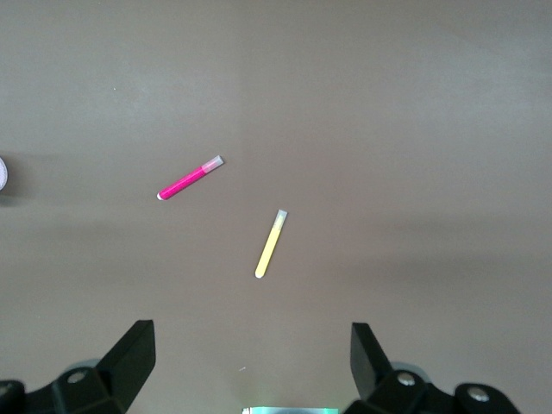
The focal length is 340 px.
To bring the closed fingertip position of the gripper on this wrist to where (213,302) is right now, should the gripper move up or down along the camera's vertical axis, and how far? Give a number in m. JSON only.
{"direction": "down", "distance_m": 0.119}

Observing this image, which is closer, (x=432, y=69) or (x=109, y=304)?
(x=432, y=69)

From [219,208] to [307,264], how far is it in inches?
7.46

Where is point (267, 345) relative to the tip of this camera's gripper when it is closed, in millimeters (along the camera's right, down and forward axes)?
(-9, 207, 484)

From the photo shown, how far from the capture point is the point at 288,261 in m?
0.614

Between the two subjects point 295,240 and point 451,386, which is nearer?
point 295,240

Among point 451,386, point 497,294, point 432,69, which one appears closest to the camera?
point 432,69

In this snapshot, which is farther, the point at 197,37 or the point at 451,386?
the point at 451,386

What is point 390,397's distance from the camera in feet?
0.316

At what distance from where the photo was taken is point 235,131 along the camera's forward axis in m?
0.573

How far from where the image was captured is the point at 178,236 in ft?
2.010

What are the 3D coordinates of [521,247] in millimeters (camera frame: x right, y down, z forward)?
(435, 69, 592)

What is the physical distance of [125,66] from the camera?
559mm

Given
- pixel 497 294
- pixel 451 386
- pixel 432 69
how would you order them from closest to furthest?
pixel 432 69 < pixel 497 294 < pixel 451 386

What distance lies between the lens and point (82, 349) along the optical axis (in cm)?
66.6

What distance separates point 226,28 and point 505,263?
63.6 cm

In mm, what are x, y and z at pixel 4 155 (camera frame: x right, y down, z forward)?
(-493, -95, 596)

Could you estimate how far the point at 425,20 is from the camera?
52.8 cm

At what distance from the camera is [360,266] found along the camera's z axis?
61.0 cm

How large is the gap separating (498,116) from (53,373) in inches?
38.33

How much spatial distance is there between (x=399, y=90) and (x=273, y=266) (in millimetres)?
375

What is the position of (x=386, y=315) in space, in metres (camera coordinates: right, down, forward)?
(0.205, 0.201, 0.626)

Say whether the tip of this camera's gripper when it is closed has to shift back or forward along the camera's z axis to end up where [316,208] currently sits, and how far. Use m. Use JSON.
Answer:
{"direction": "forward", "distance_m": 0.429}

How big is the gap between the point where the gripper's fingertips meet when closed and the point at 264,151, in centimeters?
44.3

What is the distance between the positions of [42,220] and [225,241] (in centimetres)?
34.6

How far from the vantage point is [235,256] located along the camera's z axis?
616 millimetres

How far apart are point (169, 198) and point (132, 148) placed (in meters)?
0.108
